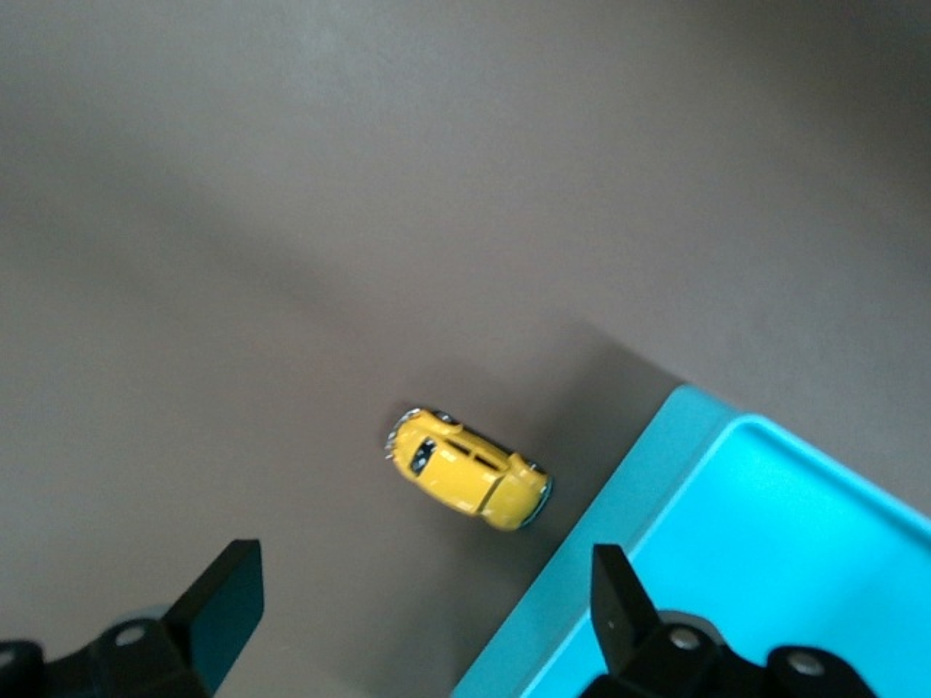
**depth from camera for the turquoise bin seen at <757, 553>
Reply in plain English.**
About 39.9 cm.

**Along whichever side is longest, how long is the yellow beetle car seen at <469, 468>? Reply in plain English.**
I'd guess 11.1 cm.

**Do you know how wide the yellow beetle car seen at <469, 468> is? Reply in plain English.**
Close to 4.9 cm.

